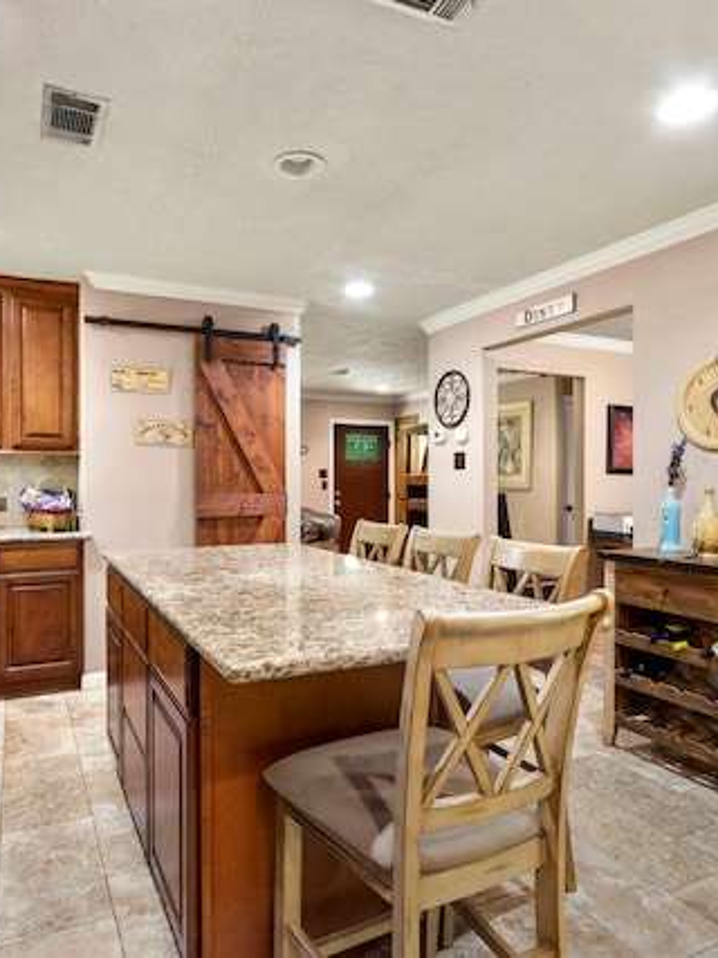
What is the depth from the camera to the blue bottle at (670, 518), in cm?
298.2
